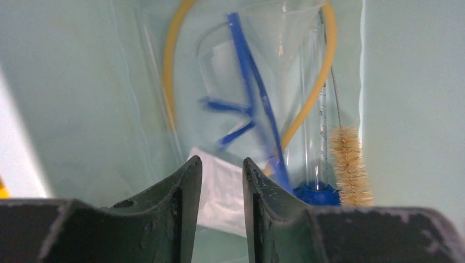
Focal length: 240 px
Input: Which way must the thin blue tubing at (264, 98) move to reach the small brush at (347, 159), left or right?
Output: right
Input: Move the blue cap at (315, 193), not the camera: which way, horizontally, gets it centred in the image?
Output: left
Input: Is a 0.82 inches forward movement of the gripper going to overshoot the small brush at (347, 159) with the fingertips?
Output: no
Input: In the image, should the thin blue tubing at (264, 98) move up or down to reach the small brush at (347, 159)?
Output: down
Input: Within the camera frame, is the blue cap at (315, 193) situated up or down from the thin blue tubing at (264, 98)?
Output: down
